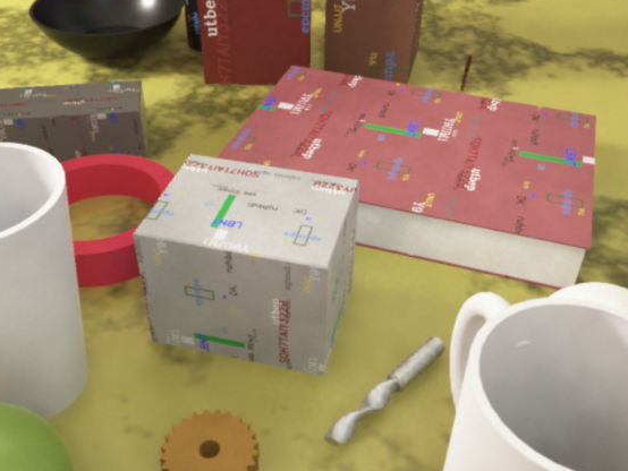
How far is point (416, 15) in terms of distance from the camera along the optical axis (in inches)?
22.52

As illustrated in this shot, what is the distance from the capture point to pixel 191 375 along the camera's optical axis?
1.152 feet

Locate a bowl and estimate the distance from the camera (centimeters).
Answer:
(108, 16), 67.0 centimeters

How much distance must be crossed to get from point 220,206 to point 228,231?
2.0 cm

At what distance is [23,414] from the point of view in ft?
0.878

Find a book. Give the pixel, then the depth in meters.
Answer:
(439,170), 0.436 meters

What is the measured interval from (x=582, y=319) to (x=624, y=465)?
0.203 ft

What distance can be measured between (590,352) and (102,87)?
0.377 meters

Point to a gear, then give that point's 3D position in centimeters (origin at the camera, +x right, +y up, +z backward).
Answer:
[205, 443], at (-4.7, -8.9, -30.9)

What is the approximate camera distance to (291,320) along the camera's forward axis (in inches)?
13.08

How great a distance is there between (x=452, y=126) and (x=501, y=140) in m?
0.034

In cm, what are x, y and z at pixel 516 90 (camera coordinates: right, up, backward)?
(16.8, 12.1, -59.1)

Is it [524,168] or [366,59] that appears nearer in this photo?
[524,168]

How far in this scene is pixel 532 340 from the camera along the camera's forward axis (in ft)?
0.814

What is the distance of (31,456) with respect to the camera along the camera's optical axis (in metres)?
0.253

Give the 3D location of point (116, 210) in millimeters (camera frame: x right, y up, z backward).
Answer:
(-125, 16, -454)

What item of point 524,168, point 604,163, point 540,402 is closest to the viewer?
point 540,402

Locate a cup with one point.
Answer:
[16, 280]

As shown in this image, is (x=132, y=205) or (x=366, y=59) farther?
(x=366, y=59)

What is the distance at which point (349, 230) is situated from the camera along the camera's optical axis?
35.3 centimetres

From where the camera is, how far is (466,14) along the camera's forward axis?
2.353 ft
